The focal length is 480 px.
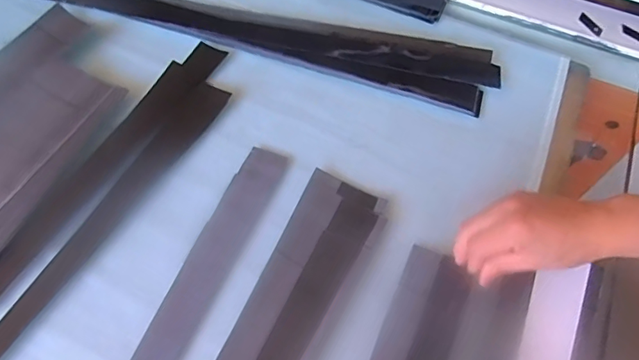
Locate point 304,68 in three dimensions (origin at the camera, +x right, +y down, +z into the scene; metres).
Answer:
(-0.021, -0.155, 0.663)

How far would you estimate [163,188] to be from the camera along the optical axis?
57.8 centimetres

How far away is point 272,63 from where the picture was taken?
0.667 metres

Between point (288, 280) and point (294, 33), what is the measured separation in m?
0.363

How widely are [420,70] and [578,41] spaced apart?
0.851 ft

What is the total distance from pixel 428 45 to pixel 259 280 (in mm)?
403

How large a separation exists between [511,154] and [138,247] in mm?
469

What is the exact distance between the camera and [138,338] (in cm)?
50.4

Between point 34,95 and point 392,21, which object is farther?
point 392,21

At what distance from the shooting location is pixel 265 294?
0.515 m

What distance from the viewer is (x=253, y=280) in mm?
528

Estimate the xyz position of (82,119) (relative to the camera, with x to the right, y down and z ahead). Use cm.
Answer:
(-30.3, -7.8, 61.6)

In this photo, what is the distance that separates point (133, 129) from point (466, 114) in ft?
1.423

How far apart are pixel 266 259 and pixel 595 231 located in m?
0.321

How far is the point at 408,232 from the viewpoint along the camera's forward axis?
553 mm

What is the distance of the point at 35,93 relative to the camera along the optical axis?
64.5 centimetres

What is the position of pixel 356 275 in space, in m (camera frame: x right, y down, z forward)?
(0.041, 0.105, 0.537)

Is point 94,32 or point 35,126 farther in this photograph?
point 94,32

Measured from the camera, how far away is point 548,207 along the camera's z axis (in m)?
0.419

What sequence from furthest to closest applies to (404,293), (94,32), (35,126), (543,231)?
(94,32), (35,126), (404,293), (543,231)

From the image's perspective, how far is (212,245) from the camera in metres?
0.526

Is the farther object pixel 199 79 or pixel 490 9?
pixel 490 9

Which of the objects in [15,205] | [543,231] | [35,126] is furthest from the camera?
[35,126]
